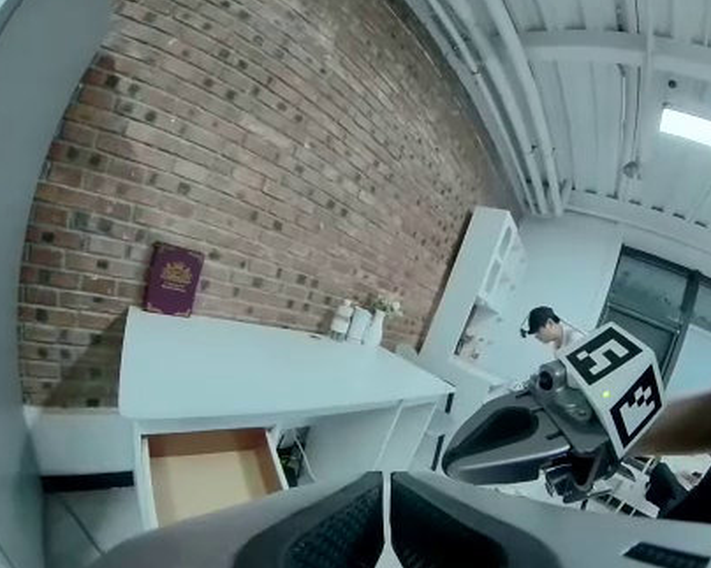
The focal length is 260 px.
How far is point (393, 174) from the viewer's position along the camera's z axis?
56.71 inches

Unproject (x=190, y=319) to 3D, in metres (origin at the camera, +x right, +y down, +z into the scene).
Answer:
(-0.582, 0.103, 0.871)

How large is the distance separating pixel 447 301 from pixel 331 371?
4.328 feet

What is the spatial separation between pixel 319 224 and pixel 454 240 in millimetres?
1216

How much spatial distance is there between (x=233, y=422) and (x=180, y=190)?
0.759 meters

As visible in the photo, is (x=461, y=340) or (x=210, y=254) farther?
(x=461, y=340)

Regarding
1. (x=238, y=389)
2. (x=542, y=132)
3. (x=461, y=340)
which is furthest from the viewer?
(x=461, y=340)

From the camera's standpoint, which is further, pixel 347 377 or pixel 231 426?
pixel 347 377

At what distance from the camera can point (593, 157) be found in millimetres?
1963

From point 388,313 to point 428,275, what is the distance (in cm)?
58.5

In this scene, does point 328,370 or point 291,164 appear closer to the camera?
point 328,370

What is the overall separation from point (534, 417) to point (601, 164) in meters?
3.146

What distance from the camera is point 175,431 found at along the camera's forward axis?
42.4 centimetres

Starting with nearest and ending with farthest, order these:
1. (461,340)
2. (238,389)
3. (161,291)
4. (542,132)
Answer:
(238,389) < (161,291) < (542,132) < (461,340)

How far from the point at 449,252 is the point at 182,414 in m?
1.956

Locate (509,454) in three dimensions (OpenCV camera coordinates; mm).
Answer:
(124, 133, 163)

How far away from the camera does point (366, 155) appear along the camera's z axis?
1.297 m

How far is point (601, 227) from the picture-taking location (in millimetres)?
2399

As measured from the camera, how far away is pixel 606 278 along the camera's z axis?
2.231 metres

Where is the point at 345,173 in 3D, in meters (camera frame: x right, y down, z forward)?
(-0.049, -0.516, 1.242)

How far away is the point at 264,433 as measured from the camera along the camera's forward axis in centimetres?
59.1

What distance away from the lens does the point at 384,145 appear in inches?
53.27

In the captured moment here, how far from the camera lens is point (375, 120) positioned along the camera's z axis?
50.17 inches
